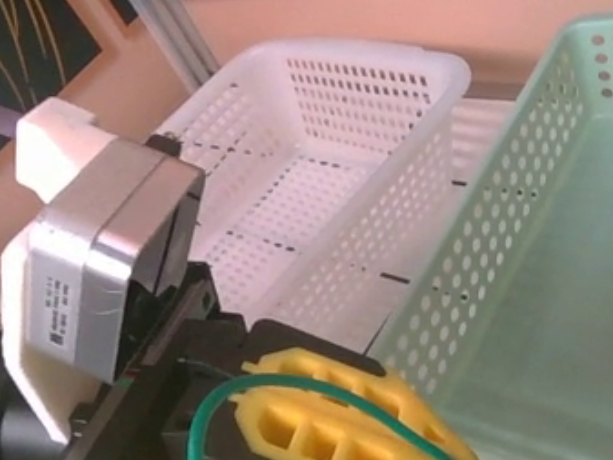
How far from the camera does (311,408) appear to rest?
0.600 feet

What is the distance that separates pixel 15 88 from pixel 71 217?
2.340 feet

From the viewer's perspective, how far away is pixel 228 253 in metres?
0.648

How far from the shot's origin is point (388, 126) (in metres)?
0.607

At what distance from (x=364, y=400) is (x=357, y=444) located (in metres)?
0.011

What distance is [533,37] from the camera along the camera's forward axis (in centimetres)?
62.1

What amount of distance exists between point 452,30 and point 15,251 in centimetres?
58.3

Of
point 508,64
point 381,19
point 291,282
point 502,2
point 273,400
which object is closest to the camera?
point 273,400

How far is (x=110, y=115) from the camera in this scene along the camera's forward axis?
87.4 centimetres

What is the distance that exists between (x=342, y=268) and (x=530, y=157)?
14.7cm

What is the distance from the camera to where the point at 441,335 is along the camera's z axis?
447 millimetres

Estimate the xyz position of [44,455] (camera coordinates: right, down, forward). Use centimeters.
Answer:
(-7.4, 6.4, 19.4)

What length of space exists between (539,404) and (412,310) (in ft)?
0.306

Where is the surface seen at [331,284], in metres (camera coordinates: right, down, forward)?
(0.016, 0.037, 0.493)

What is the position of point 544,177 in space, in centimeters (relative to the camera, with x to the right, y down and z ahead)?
(16.5, -3.6, 52.5)

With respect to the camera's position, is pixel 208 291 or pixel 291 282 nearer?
pixel 208 291

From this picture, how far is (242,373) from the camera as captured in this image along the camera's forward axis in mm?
188

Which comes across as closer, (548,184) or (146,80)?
(548,184)

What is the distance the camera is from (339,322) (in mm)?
530

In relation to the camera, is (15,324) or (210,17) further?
(210,17)

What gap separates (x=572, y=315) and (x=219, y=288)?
11.37 inches

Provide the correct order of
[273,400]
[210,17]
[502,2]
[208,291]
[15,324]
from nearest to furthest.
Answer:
[15,324], [273,400], [208,291], [502,2], [210,17]

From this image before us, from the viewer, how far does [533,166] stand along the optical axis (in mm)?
510
